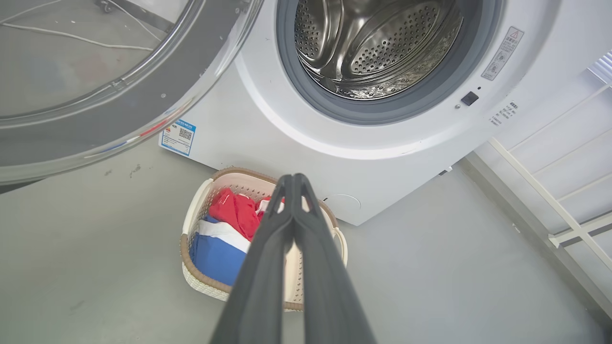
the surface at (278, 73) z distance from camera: 432 mm
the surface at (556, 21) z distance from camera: 308 mm
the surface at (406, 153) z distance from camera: 509 mm
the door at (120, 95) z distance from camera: 244 mm
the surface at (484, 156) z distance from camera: 1738 mm
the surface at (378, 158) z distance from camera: 526 mm
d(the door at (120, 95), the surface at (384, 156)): 470 mm
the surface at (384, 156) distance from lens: 523 mm
